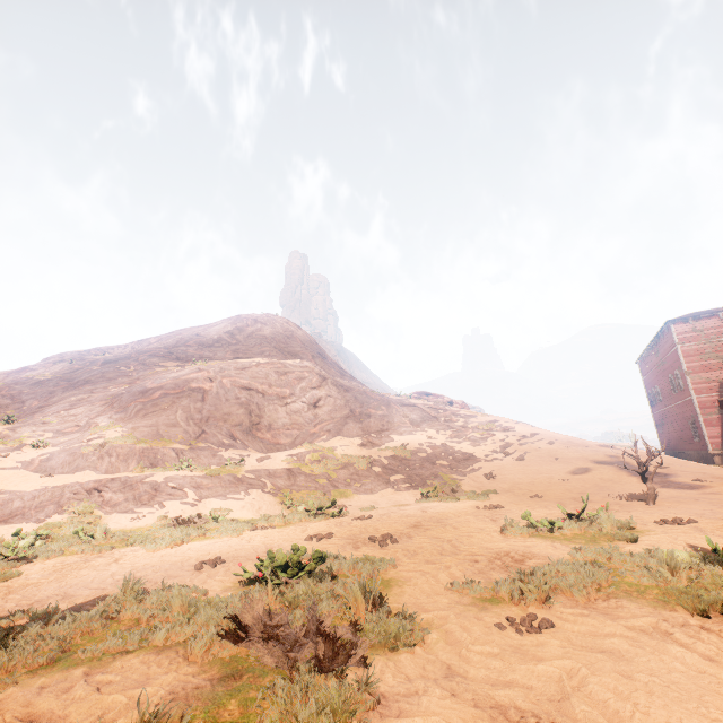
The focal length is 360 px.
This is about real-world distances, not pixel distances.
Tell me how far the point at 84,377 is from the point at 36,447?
14863 mm

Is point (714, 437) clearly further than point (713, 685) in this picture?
Yes

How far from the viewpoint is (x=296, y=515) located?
11.8 m

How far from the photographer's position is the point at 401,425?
80.5 ft

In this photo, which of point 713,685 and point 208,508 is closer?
point 713,685

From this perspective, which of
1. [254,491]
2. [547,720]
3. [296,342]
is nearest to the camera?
[547,720]

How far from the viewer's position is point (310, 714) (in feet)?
7.26

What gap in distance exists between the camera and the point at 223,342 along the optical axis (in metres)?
39.8

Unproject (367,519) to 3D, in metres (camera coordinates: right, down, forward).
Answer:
(0.19, 4.81, 11.02)

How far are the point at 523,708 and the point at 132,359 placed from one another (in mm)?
39883

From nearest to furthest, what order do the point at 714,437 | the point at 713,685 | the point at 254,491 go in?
the point at 713,685
the point at 254,491
the point at 714,437

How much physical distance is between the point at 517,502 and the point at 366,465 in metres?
7.39

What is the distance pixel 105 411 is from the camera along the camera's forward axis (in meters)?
21.4

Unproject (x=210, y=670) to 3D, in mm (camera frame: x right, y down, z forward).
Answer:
(-1238, 2536, 2967)

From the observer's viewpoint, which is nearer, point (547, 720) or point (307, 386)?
point (547, 720)

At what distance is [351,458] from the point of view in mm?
18422

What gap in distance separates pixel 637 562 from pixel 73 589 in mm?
8486

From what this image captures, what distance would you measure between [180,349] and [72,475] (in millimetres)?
23741

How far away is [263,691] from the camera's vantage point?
2555 millimetres

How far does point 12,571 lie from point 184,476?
26.2ft

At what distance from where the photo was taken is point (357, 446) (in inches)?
829

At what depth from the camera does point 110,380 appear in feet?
94.5

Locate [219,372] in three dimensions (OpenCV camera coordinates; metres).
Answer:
(-10.34, 0.78, 26.38)
